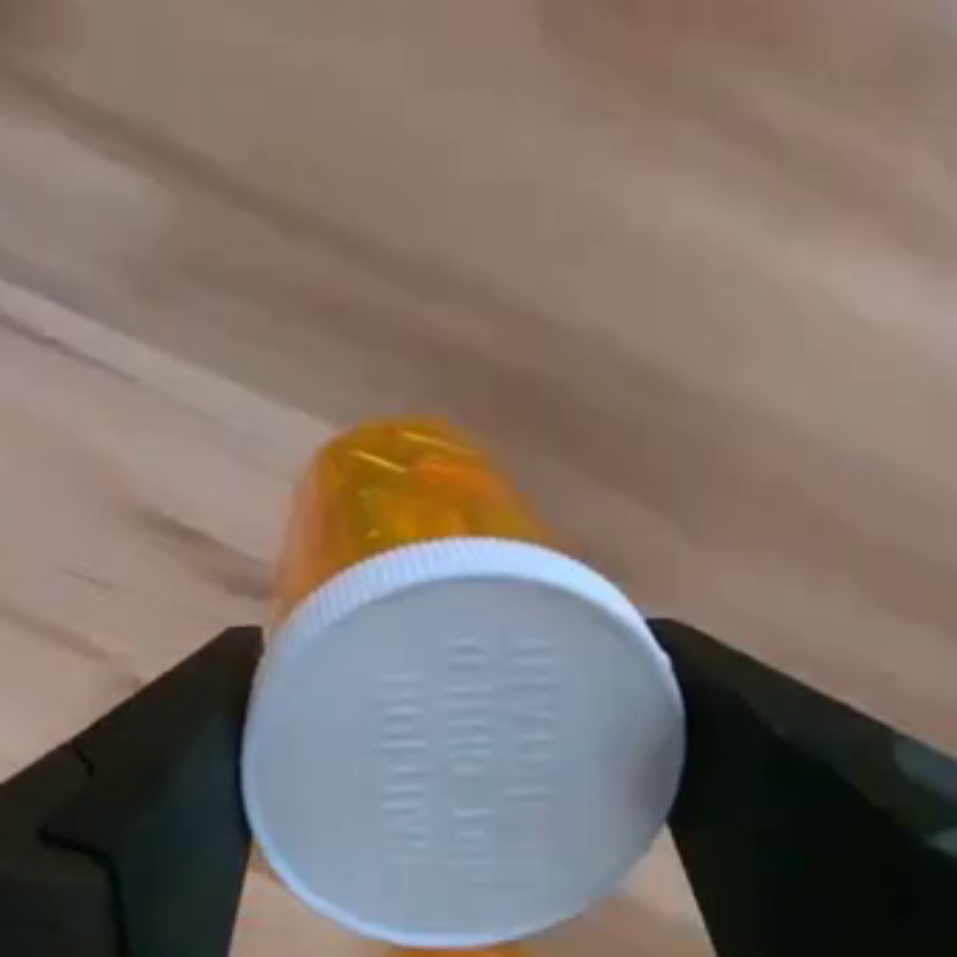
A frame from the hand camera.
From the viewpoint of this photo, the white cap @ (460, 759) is 3 inches away.
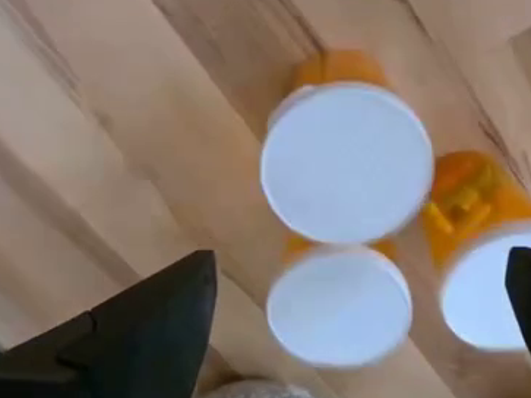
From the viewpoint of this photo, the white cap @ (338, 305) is 6 inches away.
